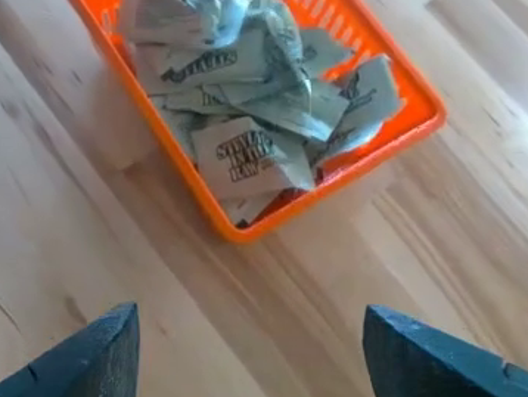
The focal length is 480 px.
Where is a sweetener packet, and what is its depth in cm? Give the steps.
Pixel: (249, 167)
Edge pixels: (247, 116), (257, 194)
Apparent size = sqrt((257 - 247)^2 + (194 - 116)^2) = 79 px
Real size: about 3.4 cm
Distance = focal length * real size / apparent size = 480 * 3.4 / 79 = 20.7 cm
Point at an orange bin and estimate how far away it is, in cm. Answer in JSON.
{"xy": [325, 3], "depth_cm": 22.6}
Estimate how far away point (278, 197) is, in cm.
22.9
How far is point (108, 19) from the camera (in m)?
0.241
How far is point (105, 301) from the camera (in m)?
0.221
